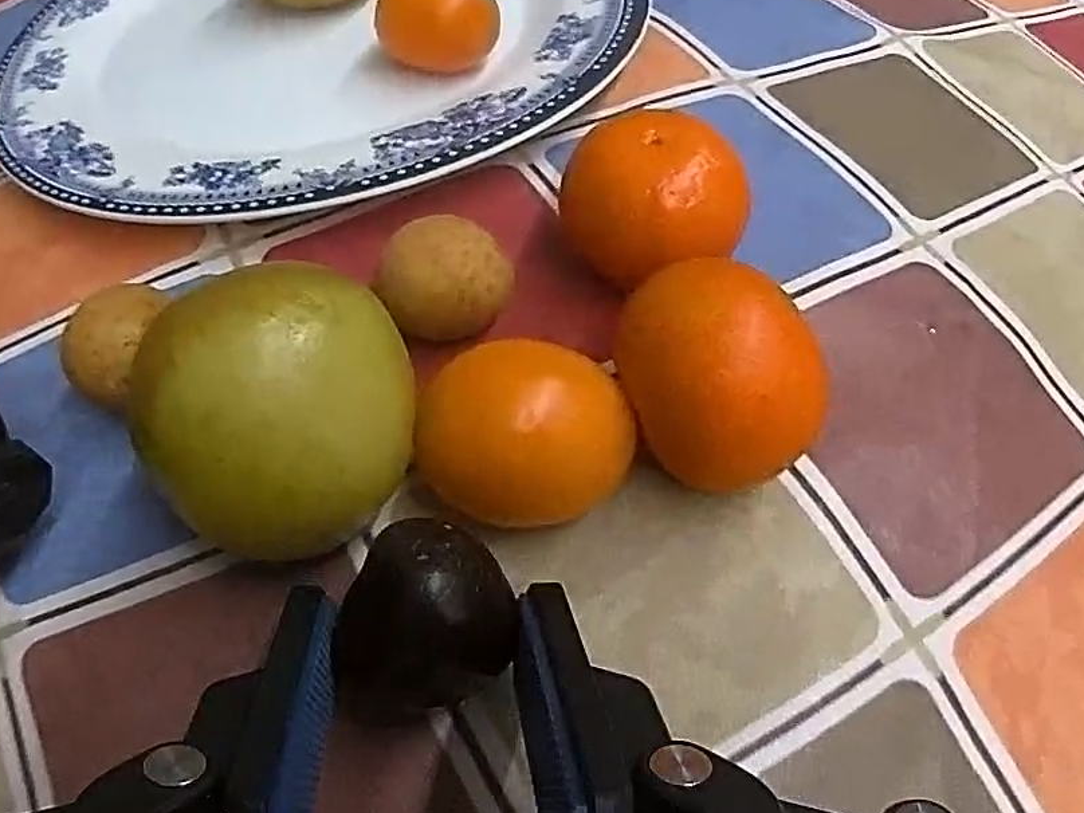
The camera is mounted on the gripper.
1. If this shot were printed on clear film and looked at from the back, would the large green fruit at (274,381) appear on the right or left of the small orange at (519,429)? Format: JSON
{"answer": "right"}
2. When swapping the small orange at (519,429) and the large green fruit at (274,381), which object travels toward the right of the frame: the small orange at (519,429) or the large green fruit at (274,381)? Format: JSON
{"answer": "the large green fruit"}
